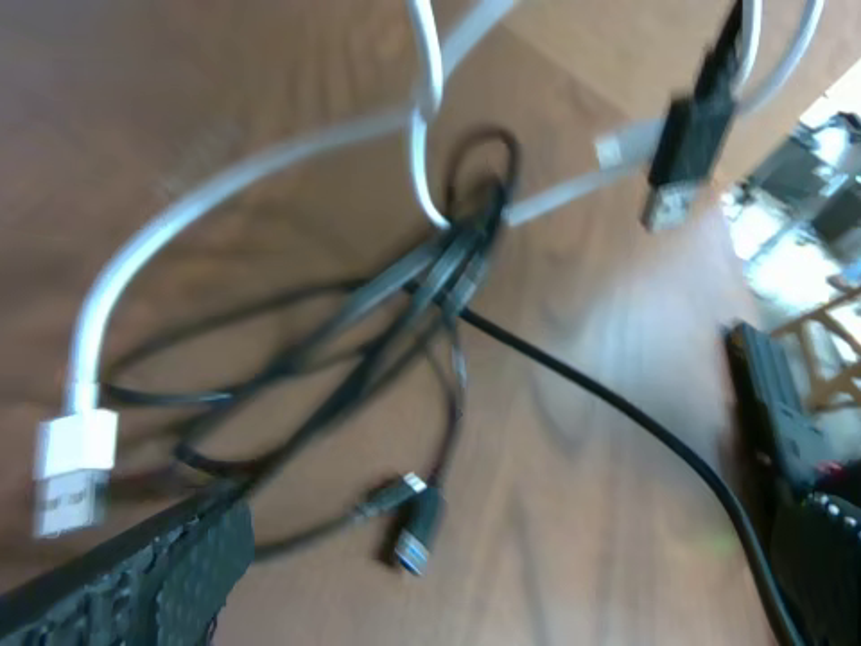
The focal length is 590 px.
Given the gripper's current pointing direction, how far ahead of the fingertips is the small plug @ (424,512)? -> Close to 131 mm.
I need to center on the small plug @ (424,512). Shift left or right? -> Left, judging by the image.
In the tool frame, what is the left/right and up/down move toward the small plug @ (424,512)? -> Move the gripper 42 mm to the left and 123 mm down.
